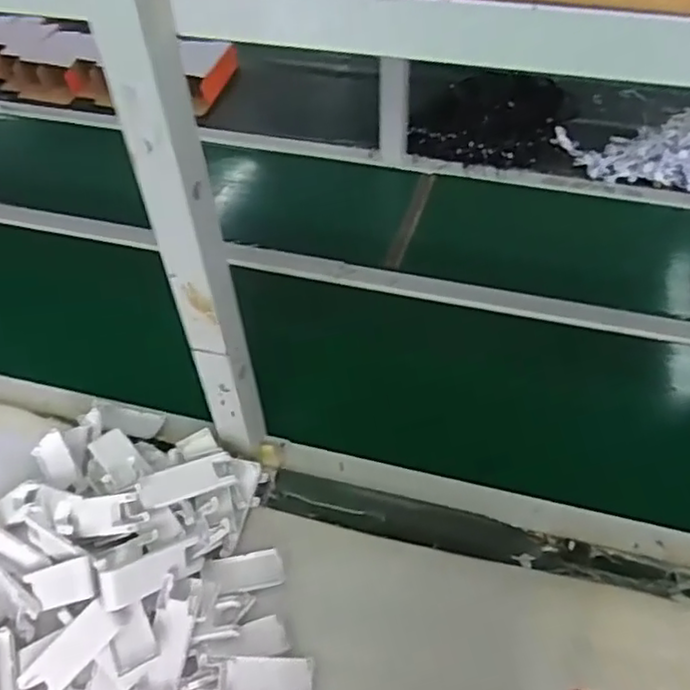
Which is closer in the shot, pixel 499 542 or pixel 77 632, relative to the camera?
pixel 77 632

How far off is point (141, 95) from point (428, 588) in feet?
1.671

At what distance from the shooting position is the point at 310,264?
100.9cm

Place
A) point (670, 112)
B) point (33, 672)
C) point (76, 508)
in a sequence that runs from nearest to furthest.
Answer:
1. point (33, 672)
2. point (76, 508)
3. point (670, 112)

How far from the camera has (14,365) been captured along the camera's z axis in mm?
860

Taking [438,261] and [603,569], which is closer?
[603,569]

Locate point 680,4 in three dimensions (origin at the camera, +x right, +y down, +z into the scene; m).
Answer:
(0.192, -0.195, 0.363)

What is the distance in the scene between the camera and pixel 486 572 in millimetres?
677

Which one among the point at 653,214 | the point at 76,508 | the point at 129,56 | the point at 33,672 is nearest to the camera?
the point at 129,56

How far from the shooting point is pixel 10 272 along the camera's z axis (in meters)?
0.909

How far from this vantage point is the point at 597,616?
638mm

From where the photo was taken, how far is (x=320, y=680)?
60.3 cm

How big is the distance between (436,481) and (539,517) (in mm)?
122

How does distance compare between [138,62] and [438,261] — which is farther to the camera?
[438,261]

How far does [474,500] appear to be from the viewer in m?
0.759

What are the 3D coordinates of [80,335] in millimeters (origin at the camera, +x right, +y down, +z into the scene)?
(-342, -13, 860)

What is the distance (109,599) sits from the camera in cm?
61.3

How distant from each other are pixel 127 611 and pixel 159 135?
0.431 meters

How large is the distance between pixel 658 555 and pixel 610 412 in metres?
0.383

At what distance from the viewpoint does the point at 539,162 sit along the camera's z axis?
1218 mm

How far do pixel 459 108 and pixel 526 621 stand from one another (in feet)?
3.238

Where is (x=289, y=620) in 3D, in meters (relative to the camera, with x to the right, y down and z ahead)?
(-0.053, 0.268, 0.647)

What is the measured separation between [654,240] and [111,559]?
99.8 centimetres
